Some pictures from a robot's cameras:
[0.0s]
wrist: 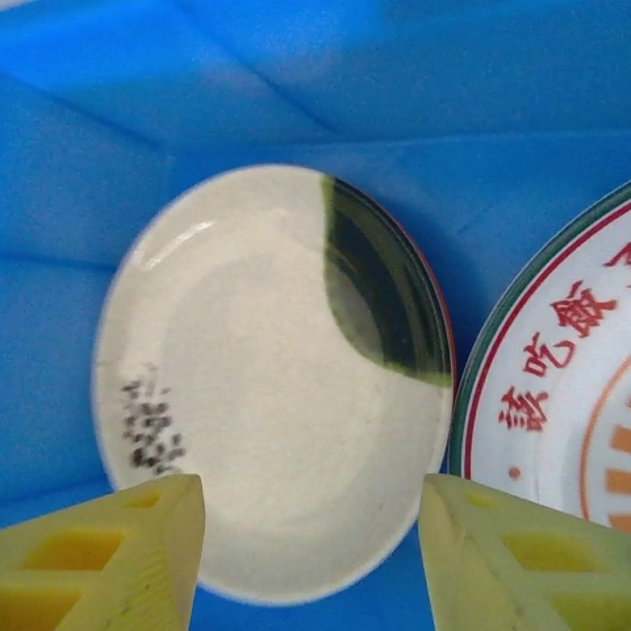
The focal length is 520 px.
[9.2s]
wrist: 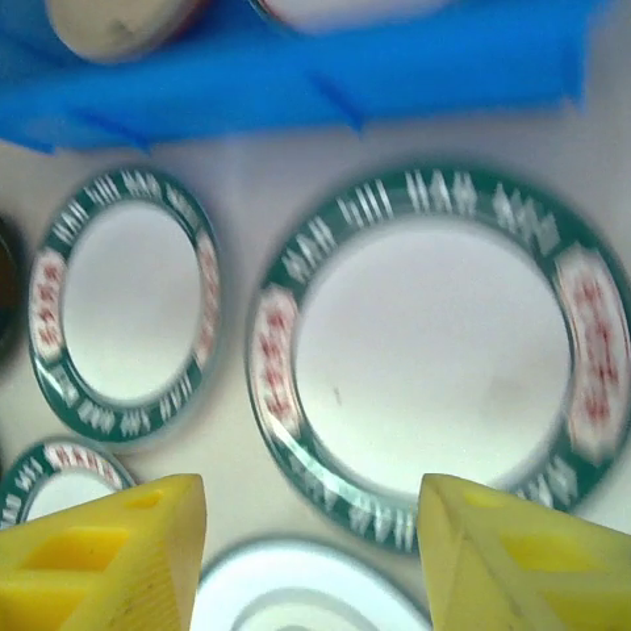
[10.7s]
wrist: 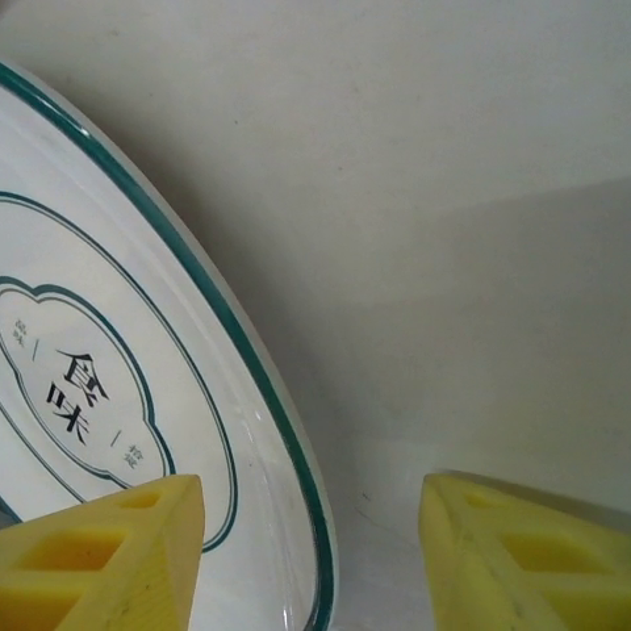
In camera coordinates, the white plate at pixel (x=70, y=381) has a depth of 14 cm.
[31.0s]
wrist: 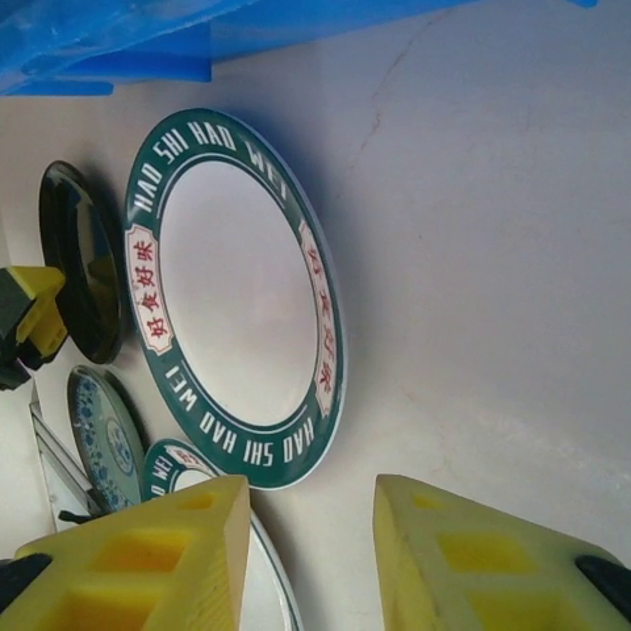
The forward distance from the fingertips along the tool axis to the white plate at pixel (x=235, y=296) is 16 cm.
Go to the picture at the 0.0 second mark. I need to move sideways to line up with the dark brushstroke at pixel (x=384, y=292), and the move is 2 cm right.
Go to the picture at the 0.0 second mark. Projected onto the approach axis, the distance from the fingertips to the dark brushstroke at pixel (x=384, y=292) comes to 8 cm.
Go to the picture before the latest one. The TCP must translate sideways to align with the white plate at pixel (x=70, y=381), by 7 cm left.
